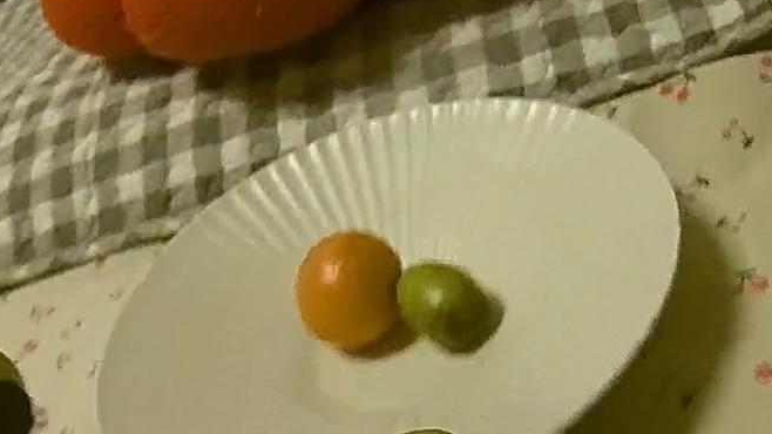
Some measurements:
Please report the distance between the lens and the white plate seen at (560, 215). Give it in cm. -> Around 31.0 centimetres.
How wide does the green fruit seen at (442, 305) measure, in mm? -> Around 25 millimetres.
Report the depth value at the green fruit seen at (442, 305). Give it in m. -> Around 0.293 metres.
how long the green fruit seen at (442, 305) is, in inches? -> Around 1.5 inches.
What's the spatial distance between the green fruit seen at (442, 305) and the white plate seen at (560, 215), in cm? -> Around 5.5 centimetres.
